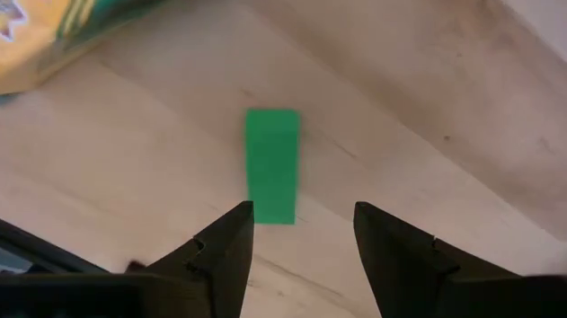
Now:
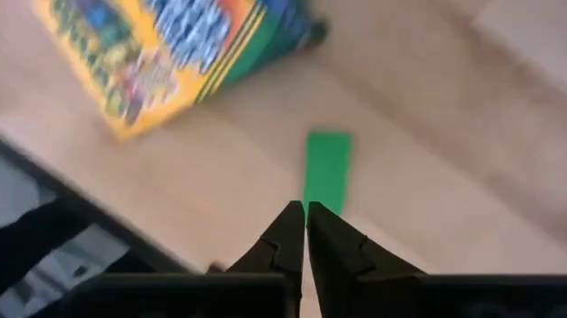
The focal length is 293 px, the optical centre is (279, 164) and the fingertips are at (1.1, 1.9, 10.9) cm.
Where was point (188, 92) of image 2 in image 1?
[45, 17]
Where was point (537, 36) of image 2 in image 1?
out of view
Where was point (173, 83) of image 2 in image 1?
[19, 9]
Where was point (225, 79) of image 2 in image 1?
[98, 2]
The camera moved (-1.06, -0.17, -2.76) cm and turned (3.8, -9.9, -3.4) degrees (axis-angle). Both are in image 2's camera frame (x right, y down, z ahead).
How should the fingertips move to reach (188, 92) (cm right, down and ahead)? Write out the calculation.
In image 1: (45, 17)
Lens distortion: small
Without the rotation = (45, 17) rotated by (-3.8, 9.9, 3.4) degrees = (131, 44)
Parallax in x = 131 - 188 = -57 px
Pixels from centre = 131 - 279 = -148 px
Depth = (focal length * move right - pixels from centre * move ahead) / parallax = (293 * (-1.06) - (-148) * (-2.76)) / (-57) = (-310.58 - 408.48) / (-57) = -719.06 / (-57) = 12.6 cm
Right of the camera = (x - centre x) * depth / focal length = (188 - 279) * 12.6 / 293 = -3.9 cm
Down from the camera = (y - centre y) * depth / focal length = (92 - 164) * 12.6 / 293 = -3.1 cm
From the fingertips = (right, down, depth) - fingertips = (-3.9, -3.1, 12.6) - (1.1, 1.9, 10.9) = (-5.0, -5.0, 1.7) cm
Between the fingers? no
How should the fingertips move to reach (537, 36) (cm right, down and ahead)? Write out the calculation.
In image 1: out of view, so can't triangulate
Depth by eye: about 10.4 cm
Right of the camera: about 9.3 cm
Down from the camera: about -4.6 cm
From the fingertips = (right, down, depth) - fingertips = (9.3, -4.6, 10.4) - (1.1, 1.9, 10.9) = (8.2, -6.5, -0.5) cm
Between the fingers? no
